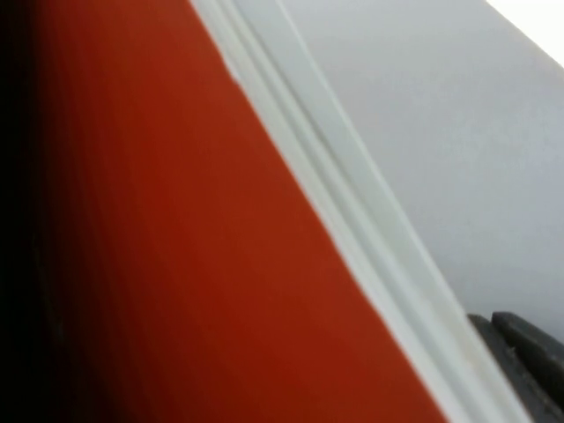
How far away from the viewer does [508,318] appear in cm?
11.2
